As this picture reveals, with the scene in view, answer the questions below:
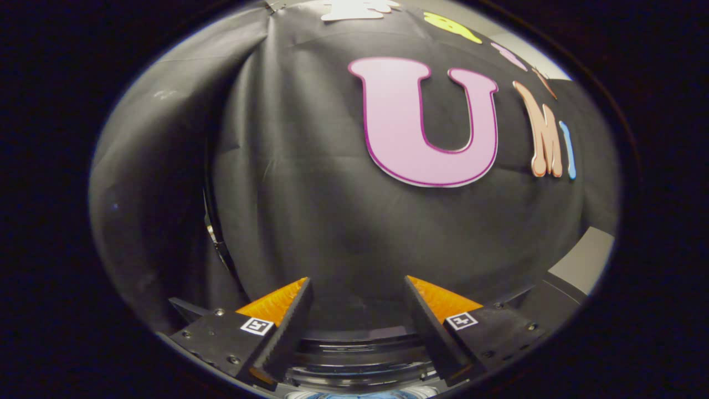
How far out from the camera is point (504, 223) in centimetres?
32.7

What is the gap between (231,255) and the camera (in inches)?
10.39

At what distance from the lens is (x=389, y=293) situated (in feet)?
1.213

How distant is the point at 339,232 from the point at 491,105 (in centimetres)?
44.5

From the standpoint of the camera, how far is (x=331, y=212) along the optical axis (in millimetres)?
325

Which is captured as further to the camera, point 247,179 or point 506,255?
point 506,255

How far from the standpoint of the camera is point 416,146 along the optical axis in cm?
29.1

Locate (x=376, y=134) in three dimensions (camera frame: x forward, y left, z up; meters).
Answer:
(0.289, -0.031, 0.143)

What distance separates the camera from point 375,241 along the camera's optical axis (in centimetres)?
33.9

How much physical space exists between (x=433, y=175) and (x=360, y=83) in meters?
0.241

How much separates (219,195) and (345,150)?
0.788ft

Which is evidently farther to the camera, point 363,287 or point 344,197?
point 363,287

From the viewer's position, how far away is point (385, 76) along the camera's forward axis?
24.7 centimetres

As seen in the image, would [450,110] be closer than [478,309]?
No

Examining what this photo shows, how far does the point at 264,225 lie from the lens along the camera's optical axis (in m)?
0.286

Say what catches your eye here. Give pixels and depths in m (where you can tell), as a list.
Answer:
- washing machine [356,346]
- black cloth wall [310,199]: 0.317 m

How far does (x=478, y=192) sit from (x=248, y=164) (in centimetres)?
43.0

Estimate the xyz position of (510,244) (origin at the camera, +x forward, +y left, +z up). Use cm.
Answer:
(34.1, -40.1, -11.4)
